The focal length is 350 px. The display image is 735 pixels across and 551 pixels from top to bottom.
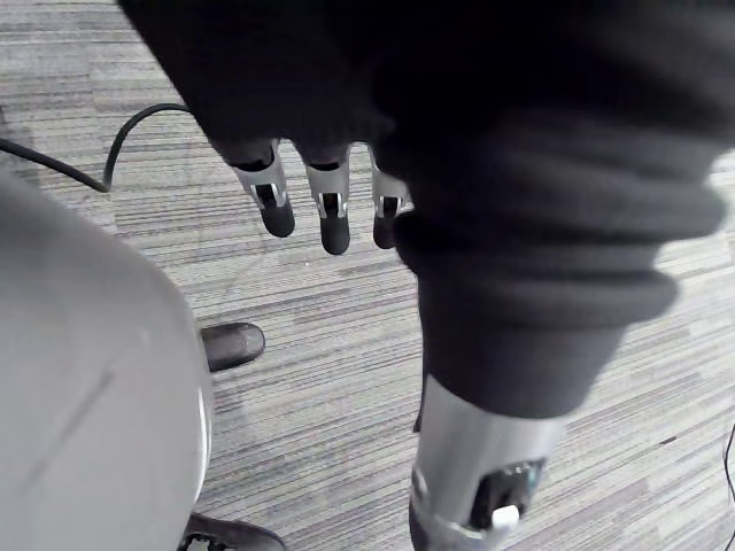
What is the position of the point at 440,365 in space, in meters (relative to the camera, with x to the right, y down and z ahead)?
(0.013, 0.017, 0.074)

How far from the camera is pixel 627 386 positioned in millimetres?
739

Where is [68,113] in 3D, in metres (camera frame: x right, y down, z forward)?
(-0.467, -0.261, 0.521)

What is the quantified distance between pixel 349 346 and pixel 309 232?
196 millimetres

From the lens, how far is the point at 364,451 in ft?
1.836

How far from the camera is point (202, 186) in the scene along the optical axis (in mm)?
550

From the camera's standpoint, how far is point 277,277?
542mm

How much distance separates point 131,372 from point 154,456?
0.033m

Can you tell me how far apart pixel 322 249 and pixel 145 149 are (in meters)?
0.298

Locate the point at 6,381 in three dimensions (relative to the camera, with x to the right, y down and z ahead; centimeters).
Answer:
(-10.3, 2.7, 9.5)

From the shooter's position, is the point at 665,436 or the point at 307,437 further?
the point at 665,436

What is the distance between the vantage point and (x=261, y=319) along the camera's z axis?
53.0 centimetres

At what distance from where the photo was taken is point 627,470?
2.365 feet

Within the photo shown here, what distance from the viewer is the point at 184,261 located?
529 mm

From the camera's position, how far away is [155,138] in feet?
1.740

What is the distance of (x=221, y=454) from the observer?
1.638ft

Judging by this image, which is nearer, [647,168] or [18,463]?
[647,168]

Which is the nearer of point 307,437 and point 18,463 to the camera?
point 18,463

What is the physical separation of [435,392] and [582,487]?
809mm

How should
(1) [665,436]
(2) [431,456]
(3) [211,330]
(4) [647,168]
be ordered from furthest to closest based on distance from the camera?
(1) [665,436]
(3) [211,330]
(2) [431,456]
(4) [647,168]

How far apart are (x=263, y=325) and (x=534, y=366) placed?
19.98 inches

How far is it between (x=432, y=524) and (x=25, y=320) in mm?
131

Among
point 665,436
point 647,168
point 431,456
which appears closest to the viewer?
point 647,168
